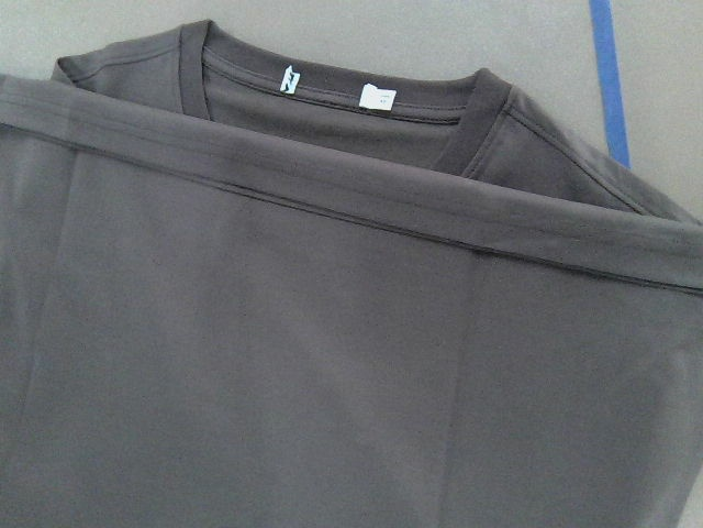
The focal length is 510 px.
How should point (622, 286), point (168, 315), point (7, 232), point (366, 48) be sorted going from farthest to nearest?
point (7, 232) → point (168, 315) → point (366, 48) → point (622, 286)

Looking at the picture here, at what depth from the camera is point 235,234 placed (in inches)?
12.08

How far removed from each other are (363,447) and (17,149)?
0.982 ft

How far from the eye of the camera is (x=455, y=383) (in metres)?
0.281

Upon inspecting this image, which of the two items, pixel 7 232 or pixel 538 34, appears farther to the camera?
pixel 7 232

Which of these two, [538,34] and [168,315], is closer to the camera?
[538,34]

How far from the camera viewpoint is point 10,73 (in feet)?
1.127

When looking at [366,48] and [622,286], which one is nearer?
[622,286]

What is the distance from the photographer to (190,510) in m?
0.309

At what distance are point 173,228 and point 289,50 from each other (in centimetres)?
13.0

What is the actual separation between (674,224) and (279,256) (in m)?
0.213

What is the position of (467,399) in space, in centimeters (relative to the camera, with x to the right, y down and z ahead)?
(6.3, 7.6, 28.0)

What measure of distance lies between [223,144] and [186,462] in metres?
0.195

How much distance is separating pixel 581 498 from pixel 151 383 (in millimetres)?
256

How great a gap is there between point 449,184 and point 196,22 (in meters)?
0.185

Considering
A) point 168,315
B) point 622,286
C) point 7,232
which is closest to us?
point 622,286

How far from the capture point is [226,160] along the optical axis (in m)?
0.307

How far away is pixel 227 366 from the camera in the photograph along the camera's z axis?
0.307m

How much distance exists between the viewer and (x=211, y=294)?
0.310m

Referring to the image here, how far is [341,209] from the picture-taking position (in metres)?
0.296

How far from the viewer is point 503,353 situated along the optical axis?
0.276 m

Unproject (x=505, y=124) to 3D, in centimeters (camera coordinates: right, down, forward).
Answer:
(8.4, -7.5, 27.8)

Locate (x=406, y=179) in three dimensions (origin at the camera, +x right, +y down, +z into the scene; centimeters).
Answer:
(3.1, -4.7, 28.9)
